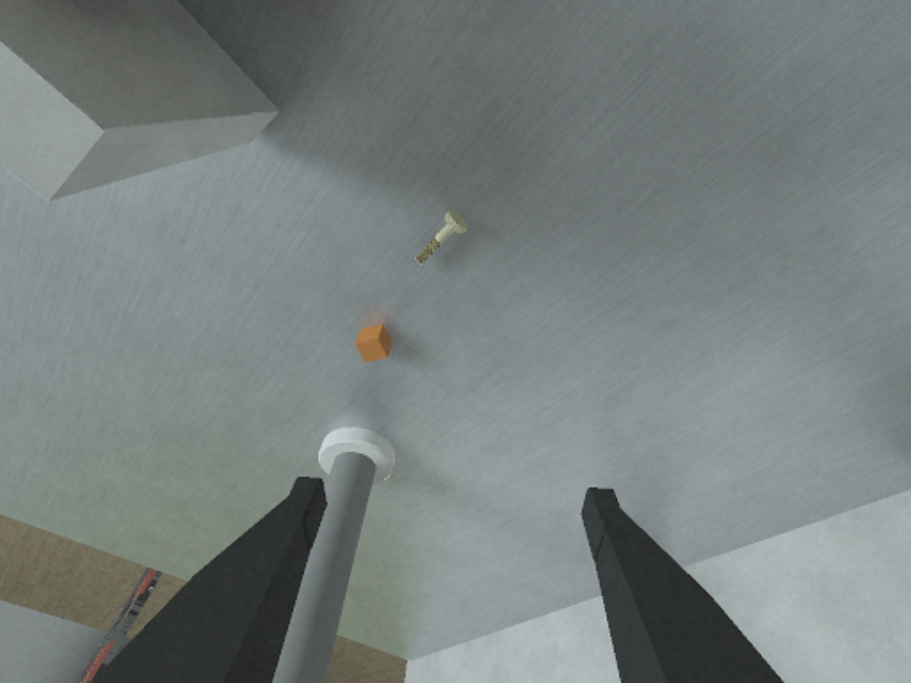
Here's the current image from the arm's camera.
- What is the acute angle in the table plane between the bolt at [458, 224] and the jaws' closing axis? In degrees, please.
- 49°
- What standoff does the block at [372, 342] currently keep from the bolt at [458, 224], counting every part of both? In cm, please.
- 8.1 centimetres
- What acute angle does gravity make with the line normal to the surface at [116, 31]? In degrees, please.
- 77°
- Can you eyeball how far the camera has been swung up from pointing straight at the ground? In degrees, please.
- 38°
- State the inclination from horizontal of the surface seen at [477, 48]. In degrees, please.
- 0°
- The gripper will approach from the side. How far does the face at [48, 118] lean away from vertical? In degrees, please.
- 77°
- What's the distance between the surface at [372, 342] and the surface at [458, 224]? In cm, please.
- 13.6 centimetres
